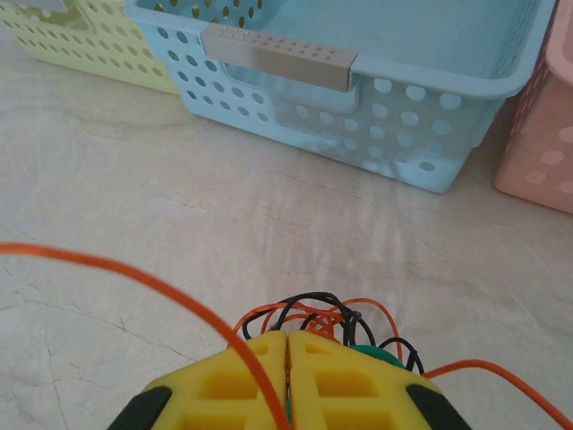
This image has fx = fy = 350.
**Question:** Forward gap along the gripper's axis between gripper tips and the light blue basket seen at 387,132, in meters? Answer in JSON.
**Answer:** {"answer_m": 0.112}

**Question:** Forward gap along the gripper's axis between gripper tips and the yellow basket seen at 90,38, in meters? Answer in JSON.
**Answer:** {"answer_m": 0.228}

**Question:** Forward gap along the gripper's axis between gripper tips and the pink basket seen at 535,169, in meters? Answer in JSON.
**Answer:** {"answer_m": 0.096}

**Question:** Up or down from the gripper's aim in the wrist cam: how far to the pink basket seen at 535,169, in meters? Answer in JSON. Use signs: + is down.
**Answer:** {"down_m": -0.018}

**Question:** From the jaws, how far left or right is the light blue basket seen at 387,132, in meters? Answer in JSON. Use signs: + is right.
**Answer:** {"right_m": 0.051}

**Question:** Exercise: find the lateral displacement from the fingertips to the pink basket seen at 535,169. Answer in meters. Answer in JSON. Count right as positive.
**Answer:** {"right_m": 0.122}

